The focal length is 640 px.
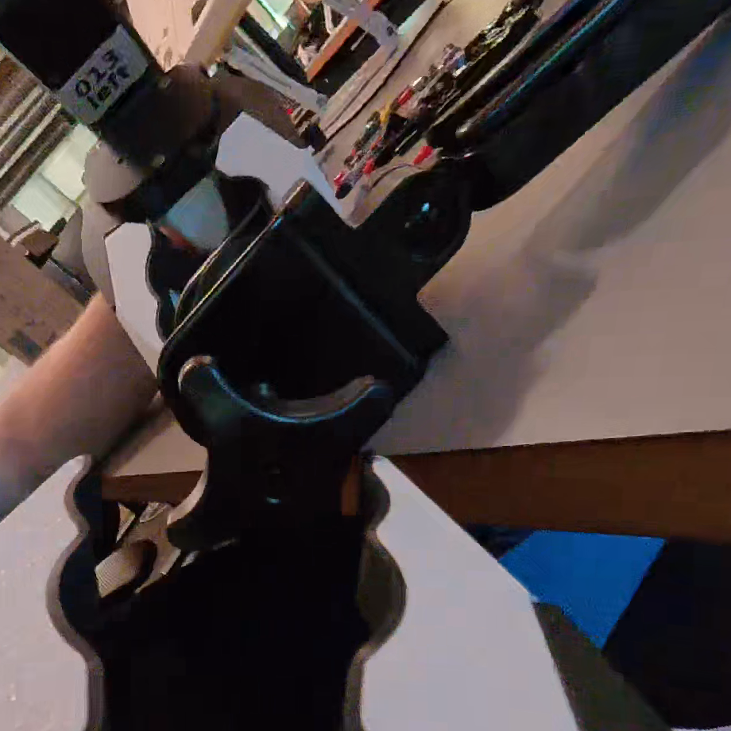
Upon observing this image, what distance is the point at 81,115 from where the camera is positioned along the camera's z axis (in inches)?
12.20

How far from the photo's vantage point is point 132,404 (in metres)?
0.479

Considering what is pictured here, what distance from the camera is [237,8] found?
758mm

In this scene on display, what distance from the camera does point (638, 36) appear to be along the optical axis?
0.660 feet

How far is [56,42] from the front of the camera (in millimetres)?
275

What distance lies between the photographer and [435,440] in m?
0.164

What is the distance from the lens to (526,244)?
21.3 centimetres

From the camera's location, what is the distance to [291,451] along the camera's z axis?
0.438 ft
